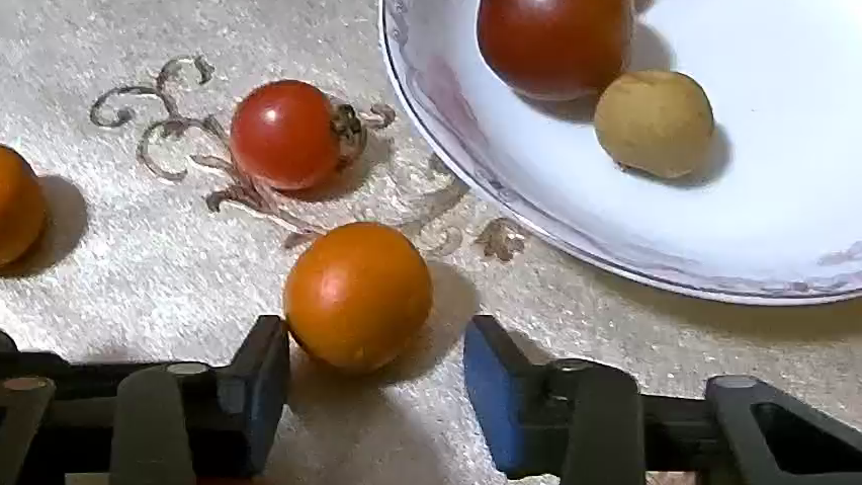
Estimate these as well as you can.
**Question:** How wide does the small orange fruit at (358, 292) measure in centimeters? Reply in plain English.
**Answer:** 2.9 cm or so.

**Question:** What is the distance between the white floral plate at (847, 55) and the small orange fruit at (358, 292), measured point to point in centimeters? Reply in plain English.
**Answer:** Roughly 16.2 cm in a straight line.

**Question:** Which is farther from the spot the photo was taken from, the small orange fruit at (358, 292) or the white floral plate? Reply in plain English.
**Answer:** The white floral plate.

